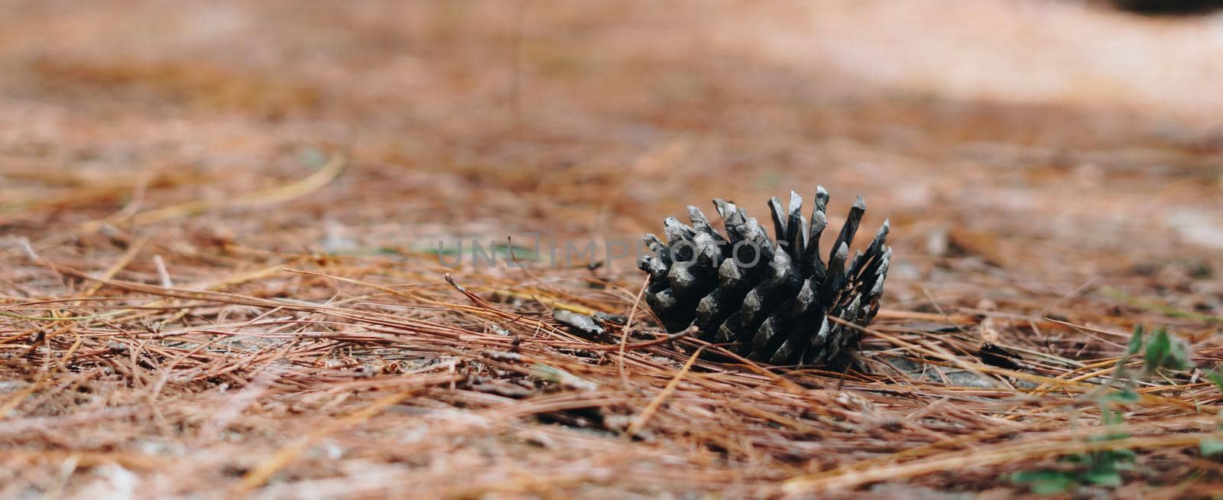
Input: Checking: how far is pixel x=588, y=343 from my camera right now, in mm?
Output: 237 millimetres.
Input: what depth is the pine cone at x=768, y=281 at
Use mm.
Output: 228 millimetres.
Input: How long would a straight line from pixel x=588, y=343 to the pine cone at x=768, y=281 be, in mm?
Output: 51 millimetres.
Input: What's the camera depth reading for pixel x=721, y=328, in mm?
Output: 233 millimetres.
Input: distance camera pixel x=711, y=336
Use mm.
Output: 238 millimetres.
